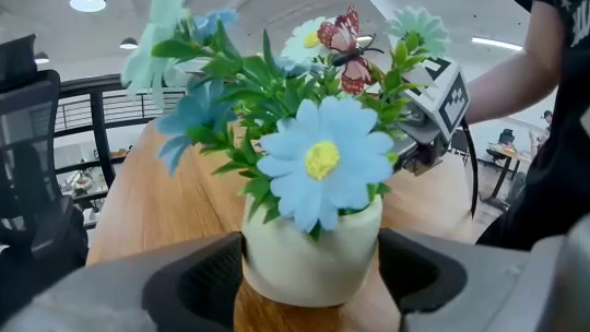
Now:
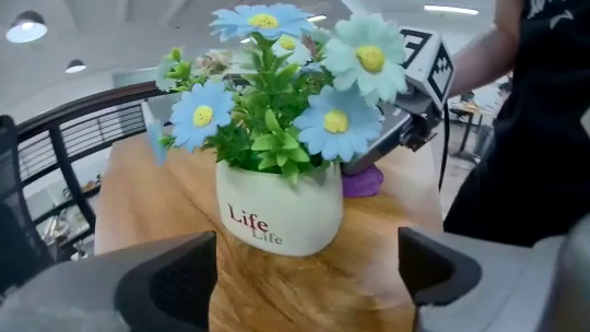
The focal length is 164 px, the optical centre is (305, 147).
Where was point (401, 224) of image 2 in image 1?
hidden
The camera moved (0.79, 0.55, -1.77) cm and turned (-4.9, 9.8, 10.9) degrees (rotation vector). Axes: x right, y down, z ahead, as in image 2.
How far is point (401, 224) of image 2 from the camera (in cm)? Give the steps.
Same point in image 1: hidden, so can't triangulate
Depth by eye ≈ 15.2 cm
